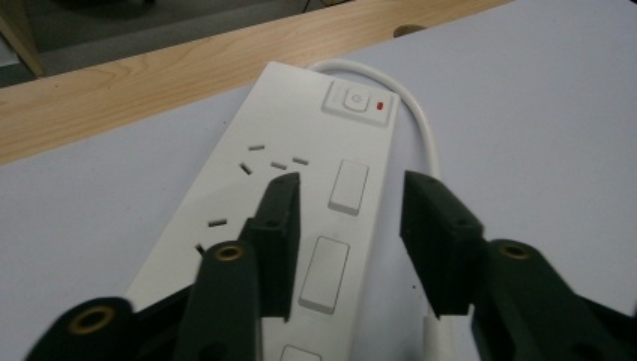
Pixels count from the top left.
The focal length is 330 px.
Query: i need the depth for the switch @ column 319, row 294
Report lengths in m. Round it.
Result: 0.13m
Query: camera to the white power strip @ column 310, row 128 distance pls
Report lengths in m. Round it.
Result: 0.18m
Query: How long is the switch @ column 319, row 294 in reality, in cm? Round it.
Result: 3cm
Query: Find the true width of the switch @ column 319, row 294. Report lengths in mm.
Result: 13mm
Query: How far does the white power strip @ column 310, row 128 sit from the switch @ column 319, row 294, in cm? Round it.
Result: 9cm
